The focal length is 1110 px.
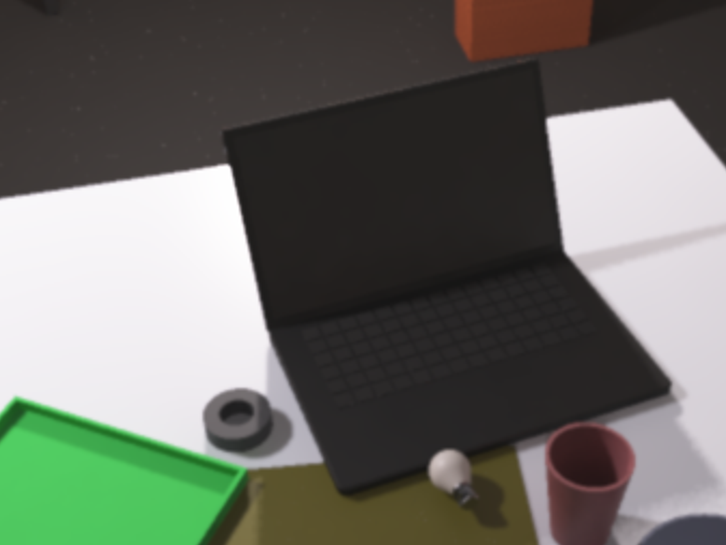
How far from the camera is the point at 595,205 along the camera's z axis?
1.236 meters

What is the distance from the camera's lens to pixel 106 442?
991 millimetres

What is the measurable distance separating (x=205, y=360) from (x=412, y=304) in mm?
210

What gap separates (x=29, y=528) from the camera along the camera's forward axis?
921 mm

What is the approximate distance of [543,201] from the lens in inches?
44.91

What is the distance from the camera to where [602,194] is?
1.251 m

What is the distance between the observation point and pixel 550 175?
3.731ft

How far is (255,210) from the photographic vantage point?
1.053 meters

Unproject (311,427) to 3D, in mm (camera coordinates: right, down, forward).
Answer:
(-46, 138, 984)

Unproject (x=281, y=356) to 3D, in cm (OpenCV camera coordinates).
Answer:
(-7.8, 8.0, 105.3)

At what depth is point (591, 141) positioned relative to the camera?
1335mm

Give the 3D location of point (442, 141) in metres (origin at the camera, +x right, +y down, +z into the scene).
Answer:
(0.078, -0.129, 1.094)

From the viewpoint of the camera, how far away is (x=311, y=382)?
1025 millimetres
